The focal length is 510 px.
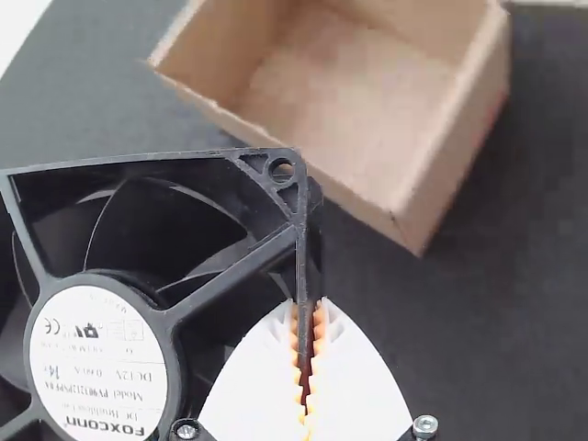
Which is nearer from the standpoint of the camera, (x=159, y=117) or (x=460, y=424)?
(x=460, y=424)

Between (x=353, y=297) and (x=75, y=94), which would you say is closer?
(x=353, y=297)

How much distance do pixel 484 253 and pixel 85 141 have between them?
360mm

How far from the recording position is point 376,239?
1.041 feet

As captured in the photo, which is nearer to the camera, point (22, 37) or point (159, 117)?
point (159, 117)

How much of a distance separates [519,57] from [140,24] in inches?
14.34

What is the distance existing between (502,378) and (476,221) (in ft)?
0.325

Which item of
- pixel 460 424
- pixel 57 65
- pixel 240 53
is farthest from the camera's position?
pixel 57 65

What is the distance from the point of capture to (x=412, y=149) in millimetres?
326

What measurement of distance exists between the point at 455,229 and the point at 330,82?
144mm

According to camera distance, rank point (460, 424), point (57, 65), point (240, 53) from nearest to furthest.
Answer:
point (460, 424) < point (240, 53) < point (57, 65)

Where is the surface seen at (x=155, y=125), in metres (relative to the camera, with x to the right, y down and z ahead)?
(-0.123, -0.090, 0.407)

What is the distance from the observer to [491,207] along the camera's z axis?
0.979 ft

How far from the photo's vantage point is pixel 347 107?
35.0cm

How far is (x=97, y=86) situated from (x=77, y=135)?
2.13 inches

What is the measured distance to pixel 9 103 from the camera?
51.2 cm

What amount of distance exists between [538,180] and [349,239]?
13.1cm

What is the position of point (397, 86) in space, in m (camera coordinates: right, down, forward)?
(0.068, -0.103, 0.341)

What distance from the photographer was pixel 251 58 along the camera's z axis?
37.2 cm

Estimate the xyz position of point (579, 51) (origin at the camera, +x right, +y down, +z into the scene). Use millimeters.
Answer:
(208, -135, 299)

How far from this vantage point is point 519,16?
32.1 centimetres

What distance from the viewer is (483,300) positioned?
285mm

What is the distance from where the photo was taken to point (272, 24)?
1.214ft
